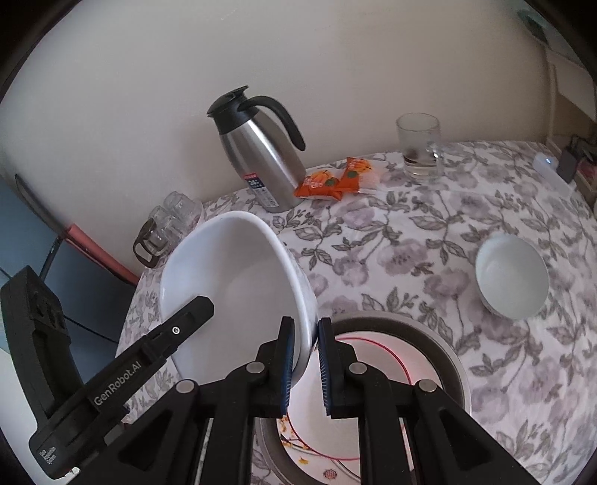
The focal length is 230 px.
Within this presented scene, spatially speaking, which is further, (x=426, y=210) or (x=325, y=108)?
(x=325, y=108)

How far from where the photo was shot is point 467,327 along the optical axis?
0.230m

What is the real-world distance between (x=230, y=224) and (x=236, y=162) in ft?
1.111

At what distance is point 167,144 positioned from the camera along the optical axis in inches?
21.03

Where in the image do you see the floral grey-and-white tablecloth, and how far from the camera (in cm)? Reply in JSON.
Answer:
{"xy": [429, 239], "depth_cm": 31.6}

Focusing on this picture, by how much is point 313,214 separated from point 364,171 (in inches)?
5.25

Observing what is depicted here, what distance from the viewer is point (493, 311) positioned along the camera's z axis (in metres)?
0.191

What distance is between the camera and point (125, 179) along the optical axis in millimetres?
649

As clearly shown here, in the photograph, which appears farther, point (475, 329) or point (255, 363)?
point (475, 329)

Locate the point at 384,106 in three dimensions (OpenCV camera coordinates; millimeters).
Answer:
(181, -348, 398)

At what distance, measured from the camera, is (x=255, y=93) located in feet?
1.343

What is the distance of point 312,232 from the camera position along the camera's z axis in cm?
41.6

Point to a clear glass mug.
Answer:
(420,147)

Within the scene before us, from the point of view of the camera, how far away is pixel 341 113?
17.14 inches

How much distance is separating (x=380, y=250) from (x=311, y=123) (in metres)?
0.347

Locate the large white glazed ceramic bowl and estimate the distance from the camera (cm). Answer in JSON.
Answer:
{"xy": [231, 284], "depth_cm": 17.5}

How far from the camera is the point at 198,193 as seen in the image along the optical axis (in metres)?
0.694

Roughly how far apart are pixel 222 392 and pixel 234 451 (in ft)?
0.081

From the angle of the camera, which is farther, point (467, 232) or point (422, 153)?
point (422, 153)

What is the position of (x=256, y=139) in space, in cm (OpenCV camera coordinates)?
(-8.6, -22.9, 37.5)
